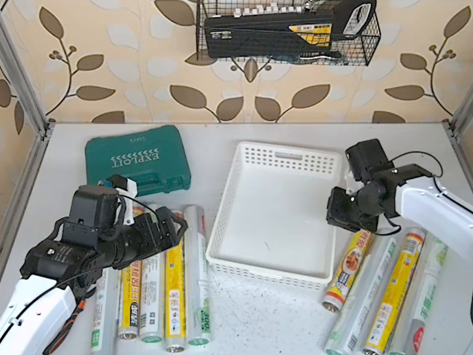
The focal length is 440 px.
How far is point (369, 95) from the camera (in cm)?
118.6
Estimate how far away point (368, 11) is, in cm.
85.9
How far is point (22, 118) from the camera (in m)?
1.206
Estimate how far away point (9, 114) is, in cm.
113.9
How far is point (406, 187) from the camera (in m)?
0.647
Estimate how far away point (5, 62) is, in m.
1.067
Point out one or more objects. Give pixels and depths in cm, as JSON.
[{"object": "black yellow tool in basket", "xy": [315, 27], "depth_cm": 82.1}, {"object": "green white roll", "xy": [418, 299], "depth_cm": 86.9}]
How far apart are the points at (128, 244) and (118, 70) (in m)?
0.599
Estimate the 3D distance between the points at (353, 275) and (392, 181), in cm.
32.1
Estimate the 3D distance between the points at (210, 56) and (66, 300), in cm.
56.8
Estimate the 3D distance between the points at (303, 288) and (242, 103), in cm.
54.1
